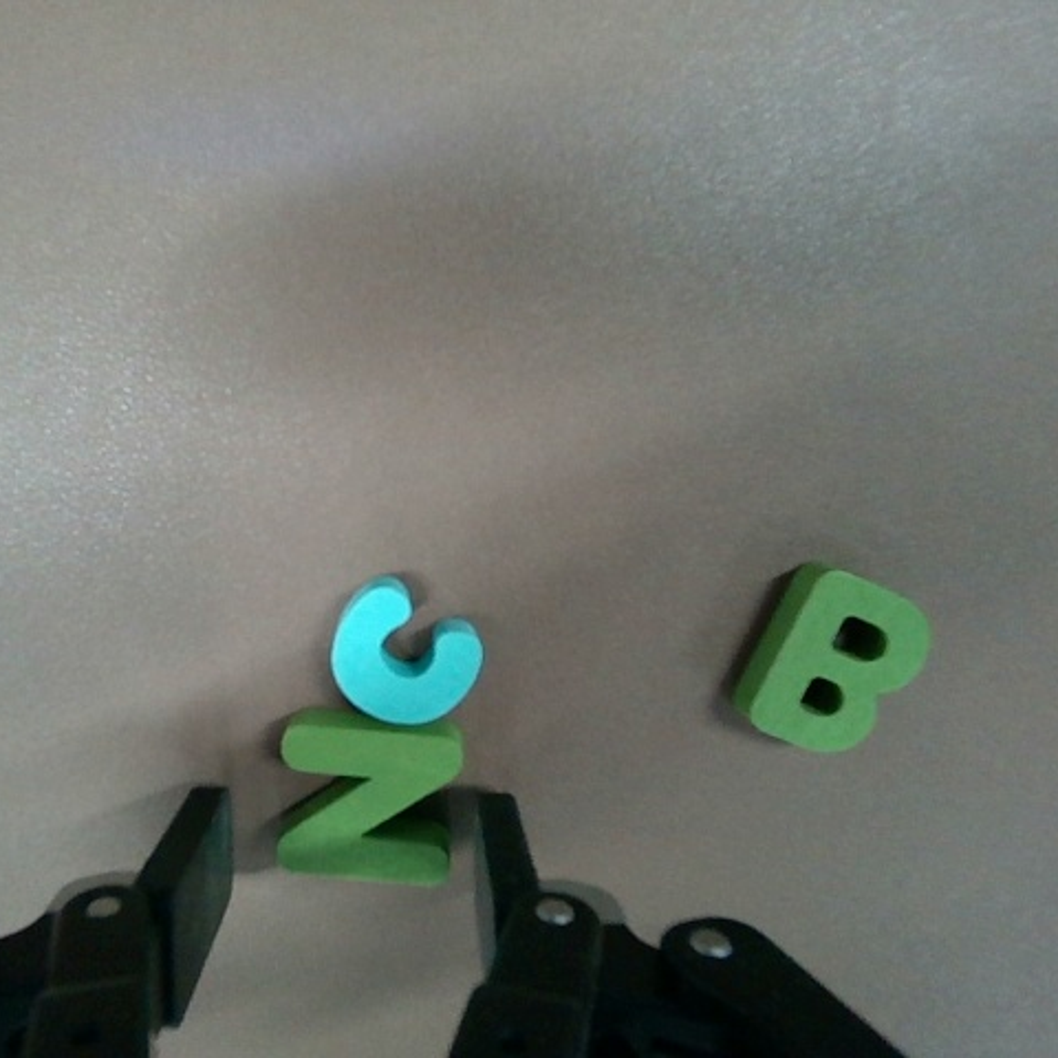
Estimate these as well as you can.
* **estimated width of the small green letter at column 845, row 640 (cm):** 2.3
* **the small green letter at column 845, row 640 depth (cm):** 15.3
